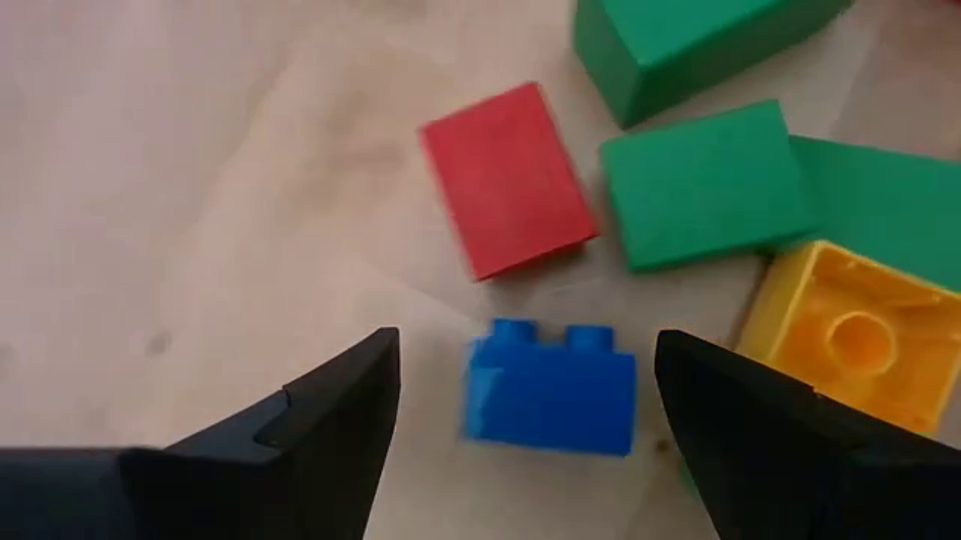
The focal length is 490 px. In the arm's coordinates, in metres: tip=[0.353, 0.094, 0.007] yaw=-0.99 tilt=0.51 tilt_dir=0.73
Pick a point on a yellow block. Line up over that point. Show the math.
Yellow block: at (849, 338)
Going straight down, the gripper lands at: (529, 359)
Gap right in the image ~ 0.064 m
Gap up in the image ~ 0.005 m
Image right, in the arm's axes = (cos(yaw), sin(yaw)) = (cos(-0.99), sin(-0.99)) = (0.549, -0.836)
Image up, in the arm's axes = (-sin(yaw), cos(yaw)) = (0.836, 0.549)
Move = gap right * image right + gap up * image up = 0.064 * (0.549, -0.836) + 0.005 * (0.836, 0.549) = (0.039, -0.051) m
Target = tip + move = (0.353, 0.094) + (0.039, -0.051) = (0.392, 0.043) m
Distance to move = sqrt(0.039**2 + (-0.051)**2) = 0.064 m
Already lined up (within 0.02 m)? 0.064 >= 0.02, so no
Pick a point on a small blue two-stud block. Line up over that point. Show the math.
Small blue two-stud block: at (547, 393)
Going straight down, the gripper lands at: (529, 359)
Gap right in the image ~ 0.003 m
Gap up in the image ~ -0.006 m
Image right, in the arm's axes = (cos(yaw), sin(yaw)) = (cos(-0.99), sin(-0.99)) = (0.549, -0.836)
Image up, in the arm's axes = (-sin(yaw), cos(yaw)) = (0.836, 0.549)
Move = gap right * image right + gap up * image up = 0.003 * (0.549, -0.836) + (-0.006) * (0.836, 0.549) = (-0.003, -0.006) m
Target = tip + move = (0.353, 0.094) + (-0.003, -0.006) = (0.350, 0.088) m
Distance to move = sqrt((-0.003)**2 + (-0.006)**2) = 0.007 m
Already lined up (within 0.02 m)? 0.007 < 0.02, so yes
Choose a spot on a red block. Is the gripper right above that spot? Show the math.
Red block: at (508, 177)
Going straight down, the gripper lands at: (529, 359)
Gap right in the image ~ -0.005 m
Gap up in the image ~ 0.040 m
Image right, in the arm's axes = (cos(yaw), sin(yaw)) = (cos(-0.99), sin(-0.99)) = (0.549, -0.836)
Image up, in the arm's axes = (-sin(yaw), cos(yaw)) = (0.836, 0.549)
Move = gap right * image right + gap up * image up = -0.005 * (0.549, -0.836) + 0.040 * (0.836, 0.549) = (0.031, 0.026) m
Target = tip + move = (0.353, 0.094) + (0.031, 0.026) = (0.384, 0.120) m
Distance to move = sqrt(0.031**2 + 0.026**2) = 0.040 m
Lined up (within 0.02 m)? 0.040 >= 0.02, so no
